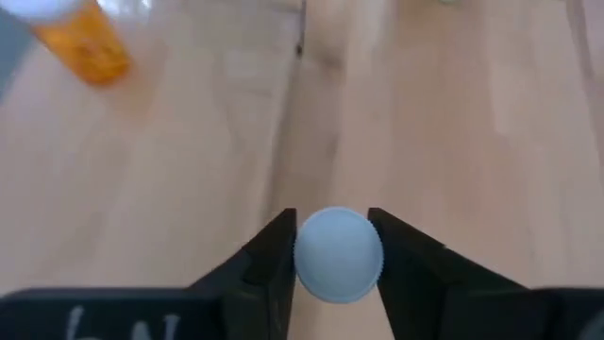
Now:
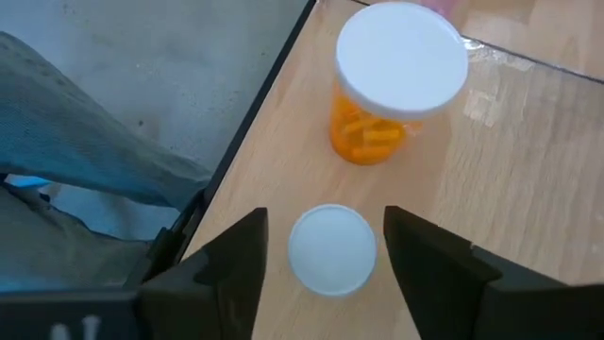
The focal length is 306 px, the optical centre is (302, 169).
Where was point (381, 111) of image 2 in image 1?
[23, 18]
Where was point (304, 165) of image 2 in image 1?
[52, 94]
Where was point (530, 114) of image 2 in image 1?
[225, 32]
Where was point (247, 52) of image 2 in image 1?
hidden
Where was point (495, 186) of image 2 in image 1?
[197, 81]
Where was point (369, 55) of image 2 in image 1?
out of view
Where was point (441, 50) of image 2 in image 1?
out of view
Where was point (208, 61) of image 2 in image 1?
hidden
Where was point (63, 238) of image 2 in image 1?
out of view
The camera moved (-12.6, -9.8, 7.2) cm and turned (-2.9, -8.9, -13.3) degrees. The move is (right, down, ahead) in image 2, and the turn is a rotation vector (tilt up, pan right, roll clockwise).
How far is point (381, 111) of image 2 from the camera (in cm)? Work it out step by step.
Same point in image 1: (23, 18)
Lens distortion: small
With the camera's turn undone = (23, 18) rotated by (2.9, 8.9, 13.3) degrees = (131, -35)
Disparity in x = 131 − 381 = -250 px
Pixels from centre = 131 − 302 = -171 px
Depth = (focal length × move right − pixels from centre × move ahead) ÷ disparity = (306 × (-12.6) − (-171) × 7.2) ÷ (-250) = (-3855.6 − (-1231.2)) ÷ (-250) = -2624.4 ÷ (-250) = 10.5 cm
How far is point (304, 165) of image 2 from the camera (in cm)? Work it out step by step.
Same point in image 1: (52, 94)
Lens distortion: small
With the camera's turn undone = (52, 94) rotated by (2.9, 8.9, 13.3) degrees = (142, 40)
Disparity in x = 142 − 304 = -162 px
Pixels from centre = 142 − 302 = -160 px
Depth = (focal length × move right − pixels from centre × move ahead) ÷ disparity = (306 × (-12.6) − (-160) × 7.2) ÷ (-162) = (-3855.6 − (-1152)) ÷ (-162) = -2703.6 ÷ (-162) = 16.7 cm
